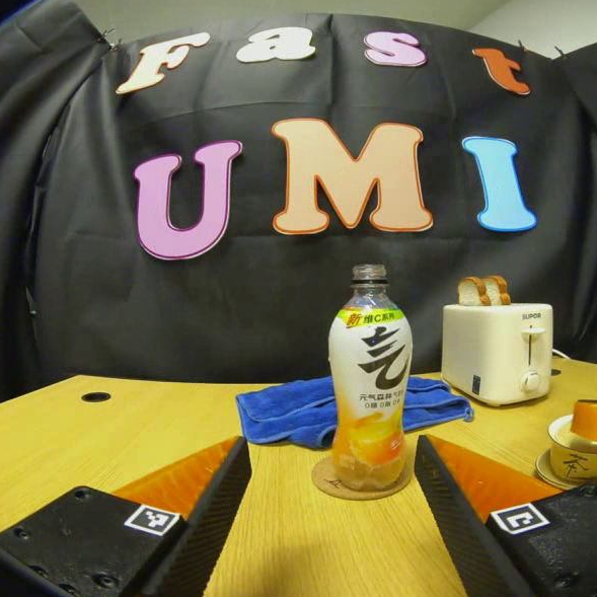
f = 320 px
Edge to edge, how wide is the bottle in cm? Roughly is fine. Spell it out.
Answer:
five centimetres
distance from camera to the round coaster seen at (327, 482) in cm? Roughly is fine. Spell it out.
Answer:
twenty-four centimetres
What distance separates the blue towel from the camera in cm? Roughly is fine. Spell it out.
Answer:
thirty-eight centimetres
